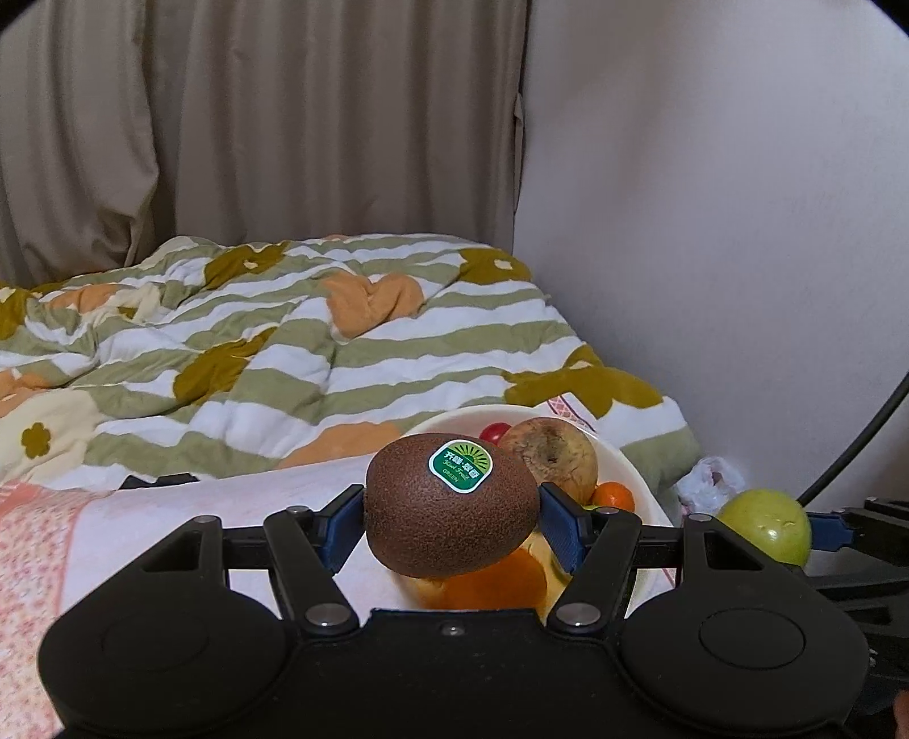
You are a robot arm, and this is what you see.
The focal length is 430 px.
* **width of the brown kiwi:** 2.3 inches
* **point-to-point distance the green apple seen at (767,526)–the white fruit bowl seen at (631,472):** 6.2 inches
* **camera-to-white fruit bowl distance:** 11.6 inches
